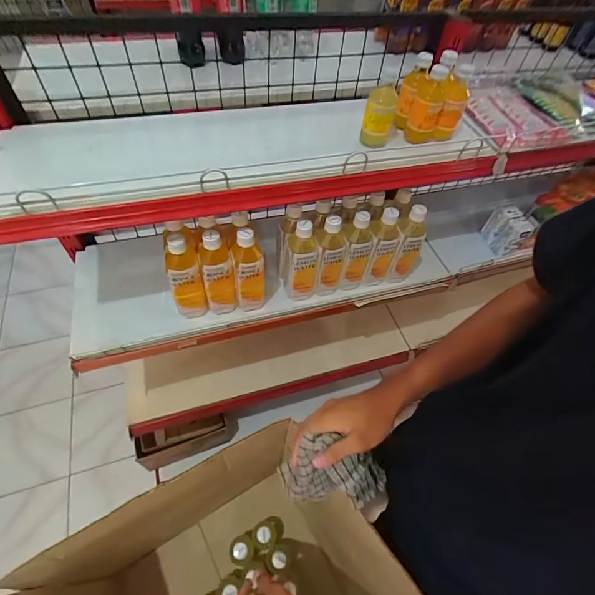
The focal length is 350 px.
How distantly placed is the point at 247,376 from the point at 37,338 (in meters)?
1.057

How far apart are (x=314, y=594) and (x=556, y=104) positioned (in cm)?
119.3

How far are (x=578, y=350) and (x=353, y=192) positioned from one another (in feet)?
1.335

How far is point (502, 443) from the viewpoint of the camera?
341 mm

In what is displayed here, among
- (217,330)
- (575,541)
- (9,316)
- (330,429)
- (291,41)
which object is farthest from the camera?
(9,316)

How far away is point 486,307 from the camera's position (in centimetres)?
46.2

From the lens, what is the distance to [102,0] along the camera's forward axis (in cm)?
163.5

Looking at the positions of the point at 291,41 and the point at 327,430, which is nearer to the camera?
the point at 327,430

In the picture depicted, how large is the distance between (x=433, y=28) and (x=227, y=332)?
76.1 cm

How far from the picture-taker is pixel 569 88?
847 mm

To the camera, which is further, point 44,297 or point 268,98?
point 44,297

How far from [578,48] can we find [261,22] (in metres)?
0.890

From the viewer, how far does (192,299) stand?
69.9 centimetres

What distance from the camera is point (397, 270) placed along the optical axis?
0.814 meters

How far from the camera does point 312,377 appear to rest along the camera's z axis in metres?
1.057

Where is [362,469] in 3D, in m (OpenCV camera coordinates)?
(0.083, 0.220, 0.445)

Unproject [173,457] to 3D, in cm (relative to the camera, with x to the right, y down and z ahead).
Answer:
(-39.7, 51.0, 111.1)

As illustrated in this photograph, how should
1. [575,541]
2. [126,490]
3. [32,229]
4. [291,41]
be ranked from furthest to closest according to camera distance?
1. [126,490]
2. [291,41]
3. [32,229]
4. [575,541]

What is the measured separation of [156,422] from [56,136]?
2.330 ft

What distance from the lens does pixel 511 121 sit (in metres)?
0.721

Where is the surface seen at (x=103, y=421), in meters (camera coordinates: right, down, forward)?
(-0.758, 0.485, 1.365)

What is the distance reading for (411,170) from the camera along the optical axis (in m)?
0.631

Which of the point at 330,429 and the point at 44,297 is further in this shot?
the point at 44,297
